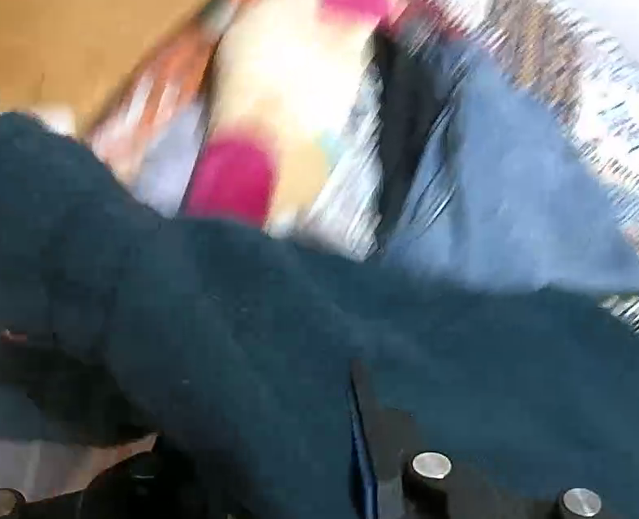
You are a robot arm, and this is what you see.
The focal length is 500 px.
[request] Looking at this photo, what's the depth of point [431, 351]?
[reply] 0.227 m
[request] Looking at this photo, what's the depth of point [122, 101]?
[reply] 0.377 m
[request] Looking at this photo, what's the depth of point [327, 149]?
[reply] 0.353 m
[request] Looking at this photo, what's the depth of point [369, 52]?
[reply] 0.461 m
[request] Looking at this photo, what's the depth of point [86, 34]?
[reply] 0.342 m
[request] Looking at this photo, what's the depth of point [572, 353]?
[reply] 0.256 m
